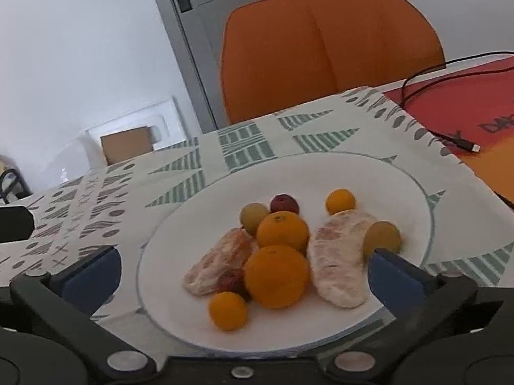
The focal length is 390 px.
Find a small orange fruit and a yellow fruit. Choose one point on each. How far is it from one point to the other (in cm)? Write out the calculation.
Small orange fruit: pixel (275, 269), depth: about 22.6 cm
Yellow fruit: pixel (226, 307), depth: about 22.3 cm
Gap across the image: about 3.8 cm
Depth gap = 22.6 - 22.3 = 0.3 cm
Total distance = sqrt(gap across the image^2 + depth gap^2) = sqrt(3.8^2 + 0.3^2) = 3.8 cm
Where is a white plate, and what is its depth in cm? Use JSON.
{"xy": [385, 190], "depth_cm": 27.3}
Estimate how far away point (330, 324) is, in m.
0.199
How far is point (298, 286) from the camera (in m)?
0.223
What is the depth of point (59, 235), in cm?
41.9
